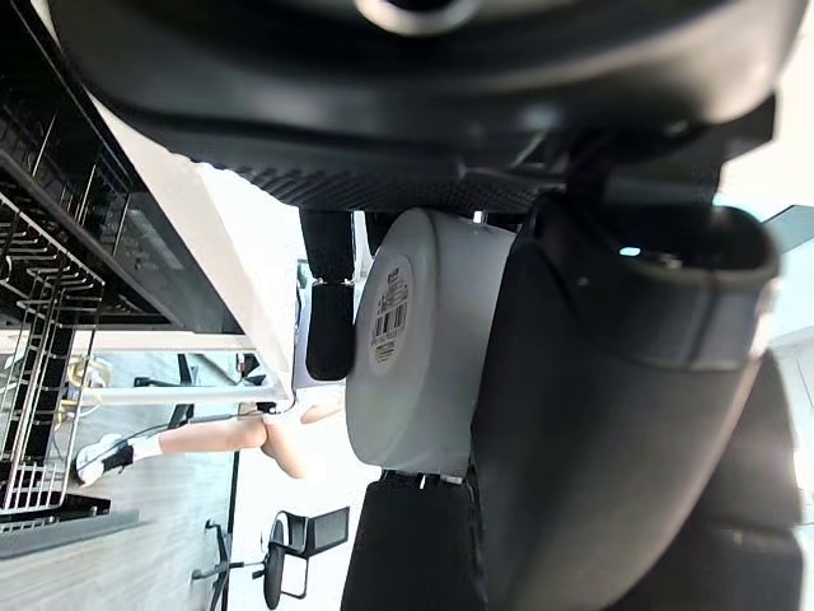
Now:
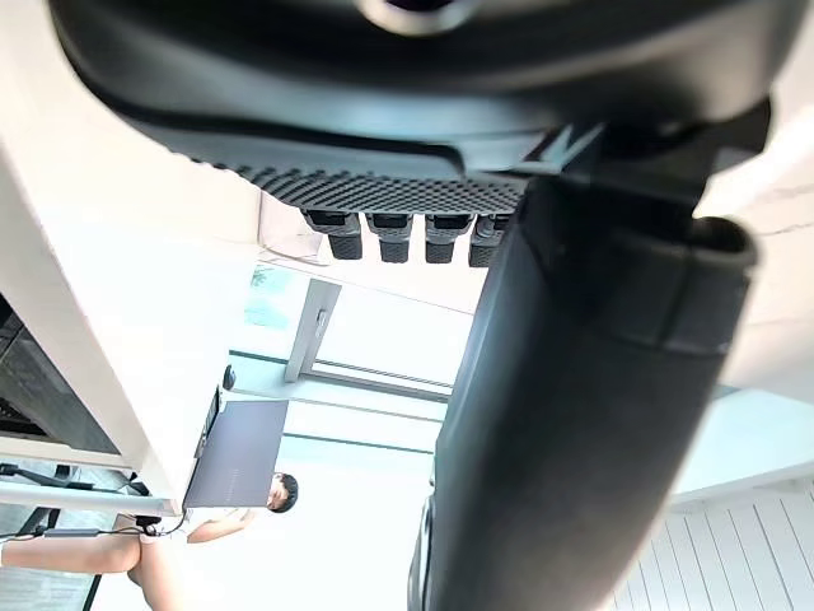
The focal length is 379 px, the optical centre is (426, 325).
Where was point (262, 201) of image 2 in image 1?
hidden
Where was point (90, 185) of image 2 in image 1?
out of view
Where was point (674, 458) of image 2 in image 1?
on the gripper
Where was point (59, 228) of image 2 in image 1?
hidden
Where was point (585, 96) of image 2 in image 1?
on the gripper
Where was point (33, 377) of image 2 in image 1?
[149, 257]
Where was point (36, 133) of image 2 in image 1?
out of view
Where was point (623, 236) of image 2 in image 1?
on the gripper
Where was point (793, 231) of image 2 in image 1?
out of view
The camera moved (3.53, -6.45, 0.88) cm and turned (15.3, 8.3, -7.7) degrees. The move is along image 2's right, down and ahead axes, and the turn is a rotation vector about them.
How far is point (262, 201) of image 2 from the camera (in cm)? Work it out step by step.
Match in image 1: hidden, so can't triangulate
Depth ≈ 83.8 cm
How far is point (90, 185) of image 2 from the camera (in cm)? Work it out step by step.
Match in image 1: out of view, so can't triangulate
Depth ≈ 20.8 cm
